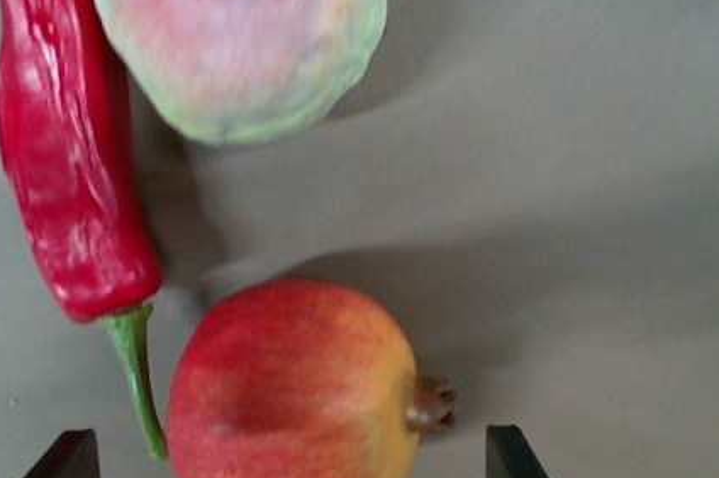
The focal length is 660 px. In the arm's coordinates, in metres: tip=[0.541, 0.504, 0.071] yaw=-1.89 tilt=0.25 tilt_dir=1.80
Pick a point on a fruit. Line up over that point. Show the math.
Fruit: at (300, 411)
Where the gripper would land: (300, 424)
Error right in the image ≈ 0.000 m
Error up in the image ≈ 0.003 m
Image right, in the arm's axes = (cos(yaw), sin(yaw)) = (cos(-1.89), sin(-1.89)) = (-0.314, -0.949)
Image up, in the arm's axes = (-sin(yaw), cos(yaw)) = (0.949, -0.314)
Move = error right · image right + error up · image up = 0.000 · (-0.314, -0.949) + 0.003 · (0.949, -0.314) = (0.003, -0.001) m
Target = tip + move = (0.541, 0.504) + (0.003, -0.001) = (0.544, 0.503) m
Distance to move = √(0.003² + (-0.001)²) = 0.003 m
Already lined up (within 0.02 m)? 0.003 < 0.02, so yes
